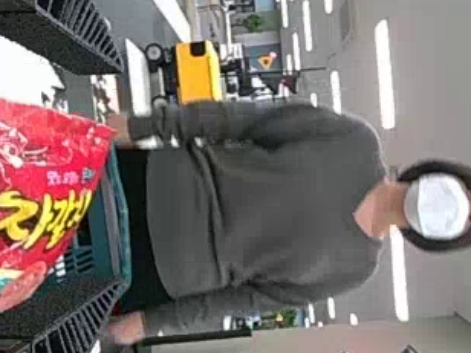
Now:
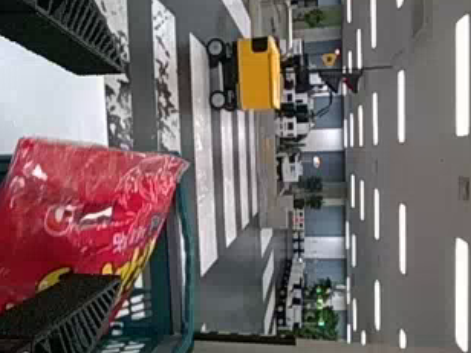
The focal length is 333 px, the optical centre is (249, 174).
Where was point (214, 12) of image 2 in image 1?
[151, 19]
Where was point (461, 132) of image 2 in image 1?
[387, 125]
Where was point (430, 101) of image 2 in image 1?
[361, 98]
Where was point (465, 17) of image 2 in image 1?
[382, 23]
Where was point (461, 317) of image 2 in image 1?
[400, 292]
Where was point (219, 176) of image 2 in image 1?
hidden
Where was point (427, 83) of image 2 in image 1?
[357, 82]
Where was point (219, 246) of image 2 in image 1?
hidden
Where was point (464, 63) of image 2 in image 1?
[385, 63]
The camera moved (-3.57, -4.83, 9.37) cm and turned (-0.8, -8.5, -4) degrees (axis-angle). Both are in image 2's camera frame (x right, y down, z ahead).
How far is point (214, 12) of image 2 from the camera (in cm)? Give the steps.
In image 1: (151, 19)
Lens distortion: small
Corrected for the turn = (151, 19) rotated by (0.8, 8.5, 4) degrees = (213, 13)
Shift in x = 213 − 214 = -1 px, too small to triangulate
Estimated depth ≈ 378.0 cm
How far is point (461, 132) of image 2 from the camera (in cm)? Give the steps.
In image 1: (387, 125)
Lens distortion: small
Corrected for the turn = (387, 125) rotated by (0.8, 8.5, 4) degrees = (453, 129)
Shift in x = 453 − 461 = -8 px, too small to triangulate
Estimated depth ≈ 358.6 cm
